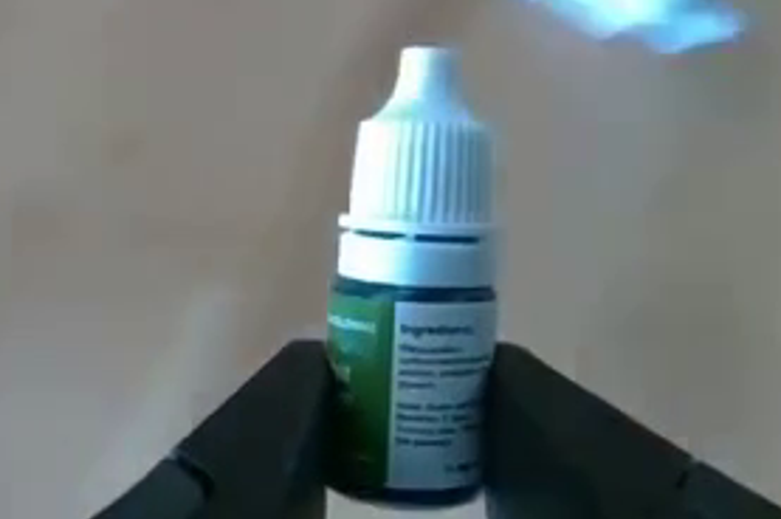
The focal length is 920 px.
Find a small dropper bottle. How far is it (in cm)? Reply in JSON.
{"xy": [413, 311], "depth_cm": 9.2}
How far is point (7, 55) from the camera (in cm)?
13.3
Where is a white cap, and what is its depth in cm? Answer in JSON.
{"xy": [424, 139], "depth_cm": 9.3}
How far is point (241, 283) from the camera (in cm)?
13.5
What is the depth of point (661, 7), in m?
0.116
